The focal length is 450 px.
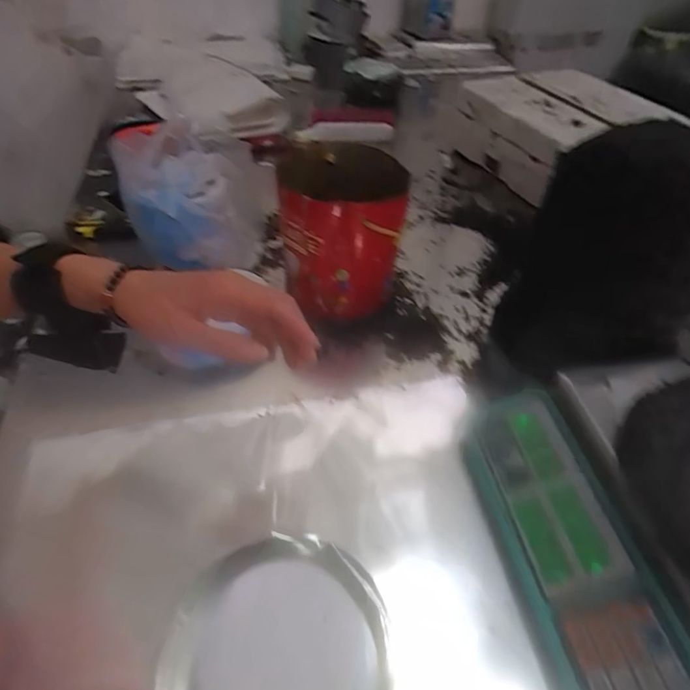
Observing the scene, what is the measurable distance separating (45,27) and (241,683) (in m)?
1.67

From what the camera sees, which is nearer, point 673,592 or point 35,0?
point 673,592

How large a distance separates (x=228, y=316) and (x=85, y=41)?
1454 millimetres

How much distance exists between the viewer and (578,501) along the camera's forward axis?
406 mm

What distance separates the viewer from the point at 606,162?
1.653ft

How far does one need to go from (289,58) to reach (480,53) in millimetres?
554

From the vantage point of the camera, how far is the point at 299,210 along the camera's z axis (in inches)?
21.11

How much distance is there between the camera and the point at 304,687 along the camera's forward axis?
0.34 m

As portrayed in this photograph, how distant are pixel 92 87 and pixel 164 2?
13.78 inches

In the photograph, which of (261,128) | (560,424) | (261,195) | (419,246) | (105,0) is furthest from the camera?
(105,0)

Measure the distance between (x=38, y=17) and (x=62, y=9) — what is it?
77mm

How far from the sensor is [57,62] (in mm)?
1333

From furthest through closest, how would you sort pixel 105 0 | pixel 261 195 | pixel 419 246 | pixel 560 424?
pixel 105 0 > pixel 261 195 > pixel 419 246 > pixel 560 424

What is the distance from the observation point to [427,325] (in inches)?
25.61

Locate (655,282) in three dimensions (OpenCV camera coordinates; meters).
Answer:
(0.333, -0.068, 0.487)

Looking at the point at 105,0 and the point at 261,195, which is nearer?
the point at 261,195

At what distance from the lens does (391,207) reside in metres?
0.52

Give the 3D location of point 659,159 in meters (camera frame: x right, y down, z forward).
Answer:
(0.335, -0.198, 0.483)

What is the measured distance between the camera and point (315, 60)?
1275 mm

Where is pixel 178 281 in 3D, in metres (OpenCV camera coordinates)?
(-0.114, -0.043, 0.309)

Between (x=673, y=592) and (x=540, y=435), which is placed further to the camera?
(x=540, y=435)

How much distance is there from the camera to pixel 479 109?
86.3 centimetres

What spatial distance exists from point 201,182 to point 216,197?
0.03 meters
